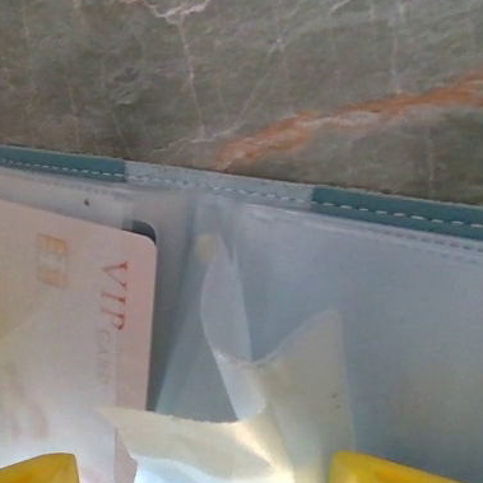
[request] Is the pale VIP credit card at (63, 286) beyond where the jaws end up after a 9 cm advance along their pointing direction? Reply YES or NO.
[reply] NO
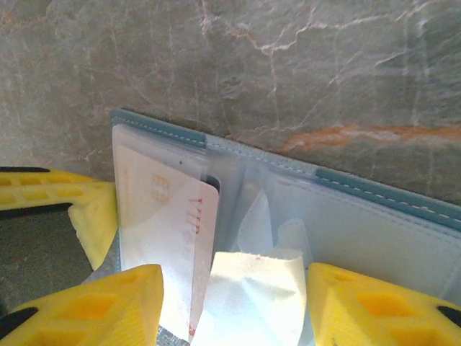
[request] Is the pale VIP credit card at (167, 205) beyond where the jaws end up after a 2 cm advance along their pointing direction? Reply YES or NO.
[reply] YES
